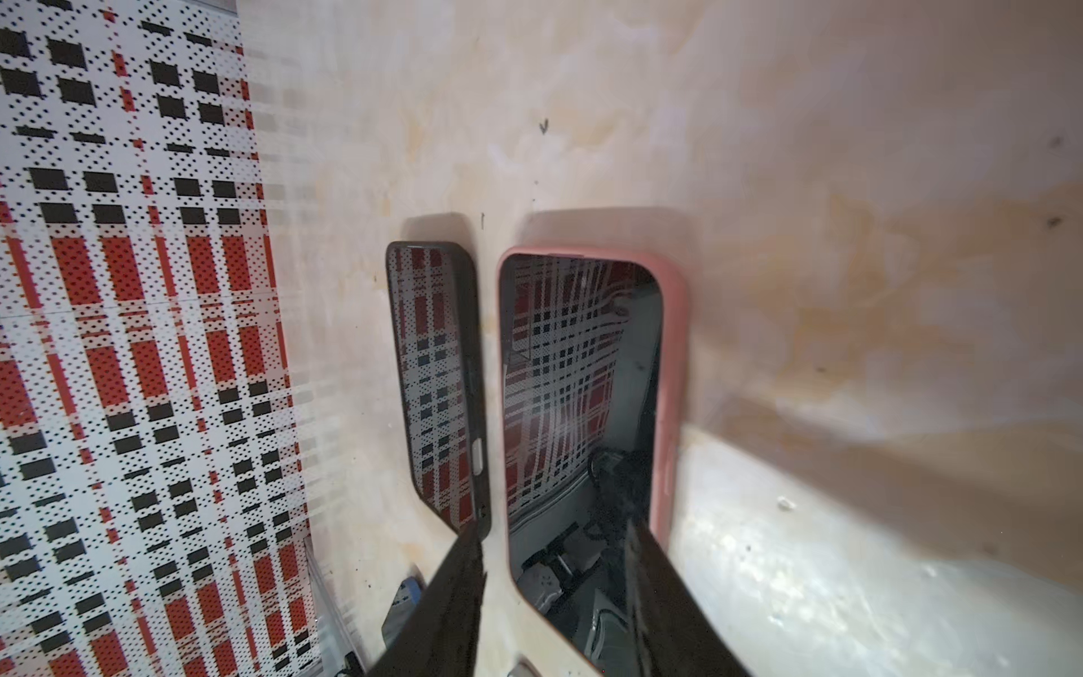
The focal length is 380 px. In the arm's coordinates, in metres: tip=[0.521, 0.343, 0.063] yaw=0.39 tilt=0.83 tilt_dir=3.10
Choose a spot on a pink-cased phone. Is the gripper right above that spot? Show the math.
Pink-cased phone: pixel (580, 376)
Spot straight below the gripper: (626, 485)
Gap right in the image ≈ -0.018 m
Gap up in the image ≈ 0.030 m
Image right, in the arm's axes = (cos(yaw), sin(yaw)) = (cos(0.39), sin(0.39)) = (0.925, 0.380)
Image up, in the arm's axes = (-sin(yaw), cos(yaw)) = (-0.380, 0.925)
Move = gap right · image right + gap up · image up = -0.018 · (0.925, 0.380) + 0.030 · (-0.380, 0.925) = (-0.028, 0.021) m
Goal = tip + move = (0.521, 0.343) + (-0.028, 0.021) = (0.493, 0.364) m
Length of the move = √((-0.028)² + 0.021²) = 0.035 m
Lined up (within 0.02 m)? 0.035 ≥ 0.02, so no
